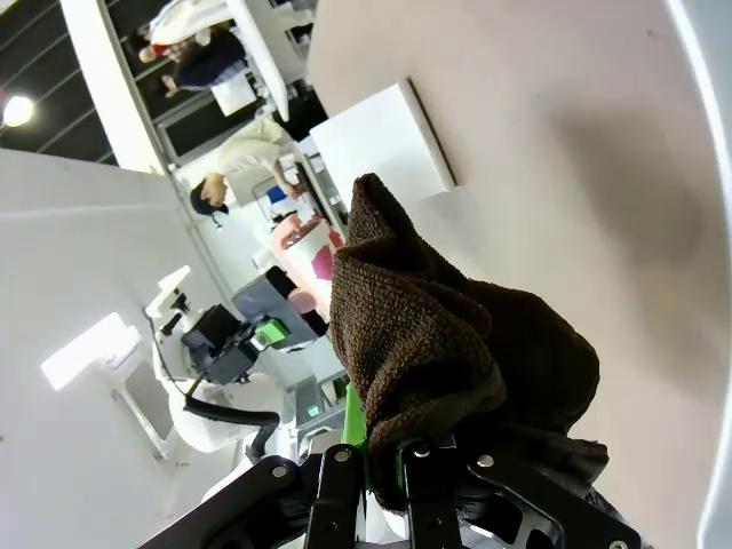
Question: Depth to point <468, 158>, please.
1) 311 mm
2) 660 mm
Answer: 1

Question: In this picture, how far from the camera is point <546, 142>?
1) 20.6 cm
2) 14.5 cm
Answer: 1

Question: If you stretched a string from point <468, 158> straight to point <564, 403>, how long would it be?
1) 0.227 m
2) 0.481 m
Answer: 1

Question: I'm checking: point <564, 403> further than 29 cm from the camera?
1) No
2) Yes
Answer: 1

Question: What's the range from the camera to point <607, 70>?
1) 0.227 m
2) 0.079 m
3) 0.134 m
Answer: 3

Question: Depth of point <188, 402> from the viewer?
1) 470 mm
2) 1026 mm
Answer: 1

